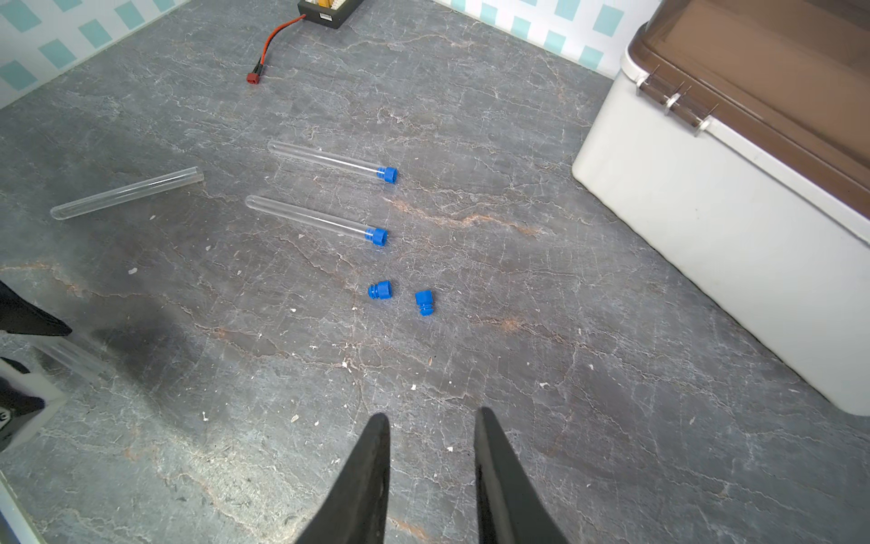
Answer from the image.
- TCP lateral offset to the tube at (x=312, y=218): Left: 12.9 cm.
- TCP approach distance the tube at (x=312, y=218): 25.6 cm.
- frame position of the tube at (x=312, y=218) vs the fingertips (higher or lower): Higher.
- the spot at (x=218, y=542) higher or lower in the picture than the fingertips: Lower.
